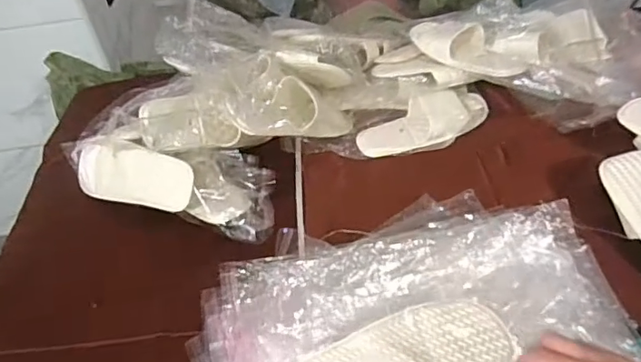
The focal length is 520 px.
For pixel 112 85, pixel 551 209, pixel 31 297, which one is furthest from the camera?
pixel 112 85

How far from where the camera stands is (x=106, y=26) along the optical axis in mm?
1535

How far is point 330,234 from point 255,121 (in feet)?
0.660

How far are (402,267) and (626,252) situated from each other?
298 mm

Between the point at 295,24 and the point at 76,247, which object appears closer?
the point at 76,247

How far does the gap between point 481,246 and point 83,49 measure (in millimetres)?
1297

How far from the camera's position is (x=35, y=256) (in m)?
0.797

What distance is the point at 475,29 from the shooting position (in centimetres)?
93.4

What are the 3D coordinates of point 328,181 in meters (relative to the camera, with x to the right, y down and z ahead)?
(0.013, 0.001, 0.860)

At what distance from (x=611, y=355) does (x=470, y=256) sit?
0.259 metres

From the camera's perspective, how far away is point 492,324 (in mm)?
530

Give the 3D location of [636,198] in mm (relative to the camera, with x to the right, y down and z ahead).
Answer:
(420, 24, 693)

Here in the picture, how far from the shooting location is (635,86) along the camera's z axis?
90.7 centimetres

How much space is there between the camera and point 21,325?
697mm

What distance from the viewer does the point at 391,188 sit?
84.3 cm

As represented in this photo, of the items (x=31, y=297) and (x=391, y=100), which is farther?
(x=391, y=100)

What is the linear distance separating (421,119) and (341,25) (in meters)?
1.054

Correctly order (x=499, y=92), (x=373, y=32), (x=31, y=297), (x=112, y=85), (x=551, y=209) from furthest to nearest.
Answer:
(x=373, y=32) > (x=112, y=85) > (x=499, y=92) > (x=31, y=297) > (x=551, y=209)

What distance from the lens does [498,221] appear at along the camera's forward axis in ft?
2.166

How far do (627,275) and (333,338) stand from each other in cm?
38.2

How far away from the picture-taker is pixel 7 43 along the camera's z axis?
140.1 cm

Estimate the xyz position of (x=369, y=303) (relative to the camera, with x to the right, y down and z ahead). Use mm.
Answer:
(58, 145, 617)

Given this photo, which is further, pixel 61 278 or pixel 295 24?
pixel 295 24
